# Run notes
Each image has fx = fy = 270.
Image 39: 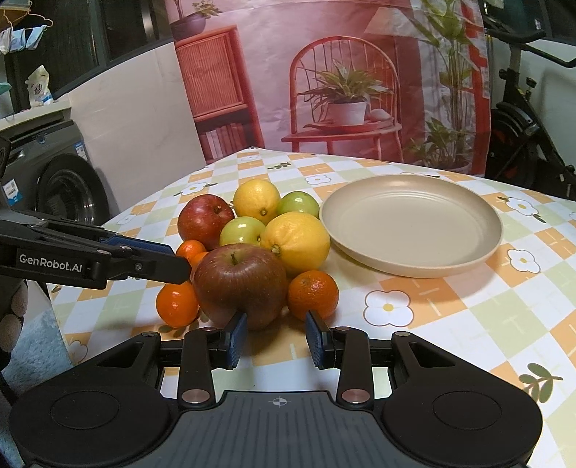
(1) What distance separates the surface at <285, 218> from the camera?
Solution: Approx. 217 millimeters
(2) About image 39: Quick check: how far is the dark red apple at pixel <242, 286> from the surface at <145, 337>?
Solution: Approx. 70 millimeters
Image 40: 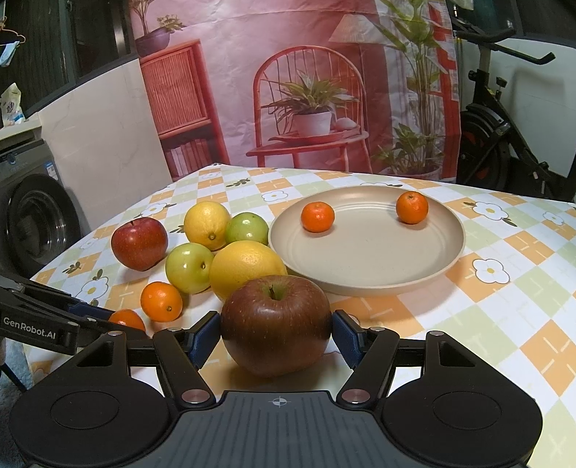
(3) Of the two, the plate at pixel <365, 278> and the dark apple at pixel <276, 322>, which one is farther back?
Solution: The plate
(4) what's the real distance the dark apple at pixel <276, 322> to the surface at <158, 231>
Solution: Approx. 229 millimeters
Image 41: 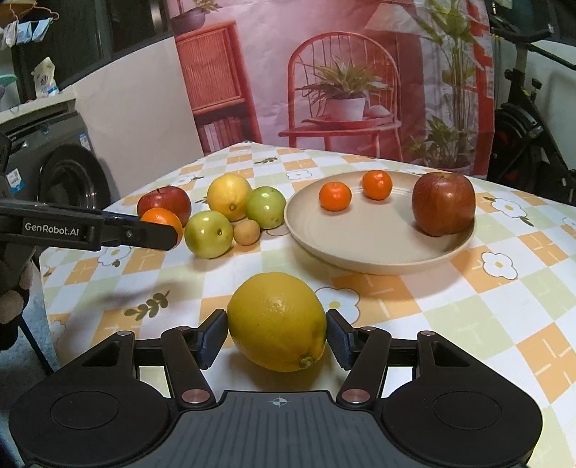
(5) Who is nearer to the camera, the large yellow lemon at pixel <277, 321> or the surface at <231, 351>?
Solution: The large yellow lemon at pixel <277, 321>
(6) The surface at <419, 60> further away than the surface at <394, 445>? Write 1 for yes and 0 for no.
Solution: 1
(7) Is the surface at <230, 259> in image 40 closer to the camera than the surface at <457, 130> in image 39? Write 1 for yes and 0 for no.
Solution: 1
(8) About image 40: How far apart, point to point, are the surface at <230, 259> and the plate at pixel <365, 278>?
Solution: Approx. 115 millimeters
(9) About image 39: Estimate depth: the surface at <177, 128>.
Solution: Approx. 1112 millimeters
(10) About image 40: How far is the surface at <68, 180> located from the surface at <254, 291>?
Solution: Approx. 1414 millimeters
